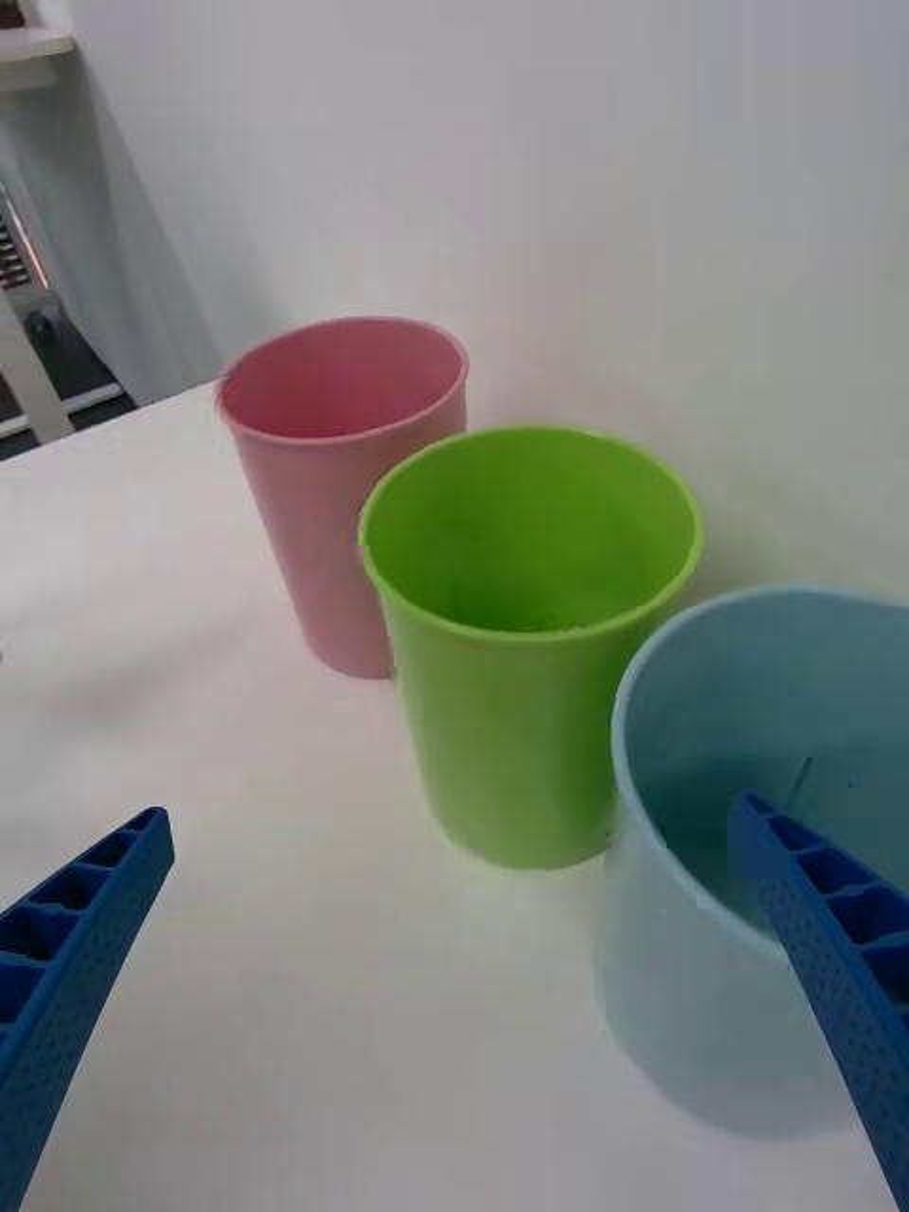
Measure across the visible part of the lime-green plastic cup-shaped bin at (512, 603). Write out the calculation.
Physical span ~ 25.3 cm
Opposite edges: (439, 820), (564, 429)
Span in the image = sqrt((564 - 439)**2 + (820 - 429)**2) = 410 px
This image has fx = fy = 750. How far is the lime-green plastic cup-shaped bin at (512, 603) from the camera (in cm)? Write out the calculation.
Distance = focal length * physical span / span in the image = 750 * 25.3 / 410 = 46.3 cm
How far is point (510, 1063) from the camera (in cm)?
38.9
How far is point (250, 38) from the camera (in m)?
0.727
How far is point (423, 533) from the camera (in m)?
0.429
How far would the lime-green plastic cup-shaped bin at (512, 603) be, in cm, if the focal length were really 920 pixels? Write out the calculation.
Distance = focal length * physical span / span in the image = 920 * 25.3 / 410 = 56.8 cm
